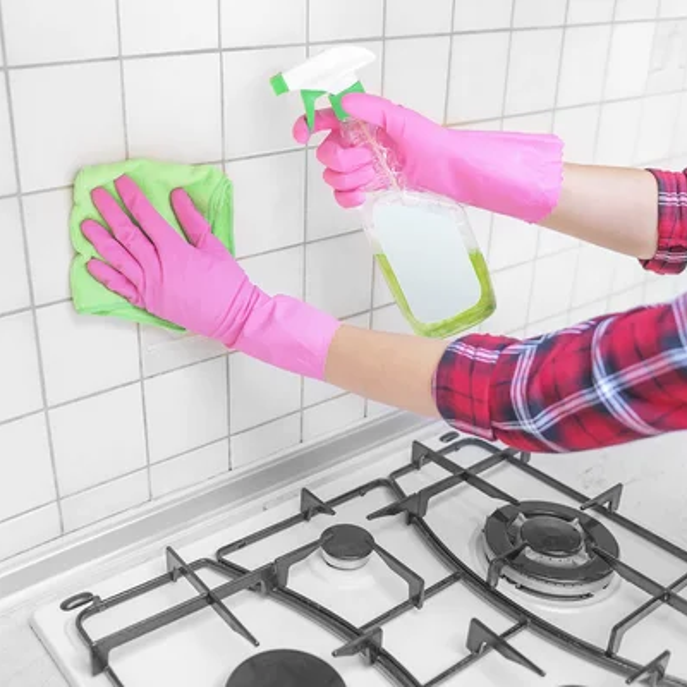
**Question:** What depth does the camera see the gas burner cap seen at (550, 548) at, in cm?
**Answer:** 112.1 cm

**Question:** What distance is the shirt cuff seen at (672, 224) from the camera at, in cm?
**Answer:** 114.1 cm

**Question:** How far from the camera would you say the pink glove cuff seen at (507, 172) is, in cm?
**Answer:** 110.6 cm

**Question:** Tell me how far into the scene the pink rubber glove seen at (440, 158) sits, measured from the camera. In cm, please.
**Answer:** 110.0 cm

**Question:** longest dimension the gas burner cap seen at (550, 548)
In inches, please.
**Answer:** 4.7 in

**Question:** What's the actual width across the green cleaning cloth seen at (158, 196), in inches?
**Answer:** 6.1 in

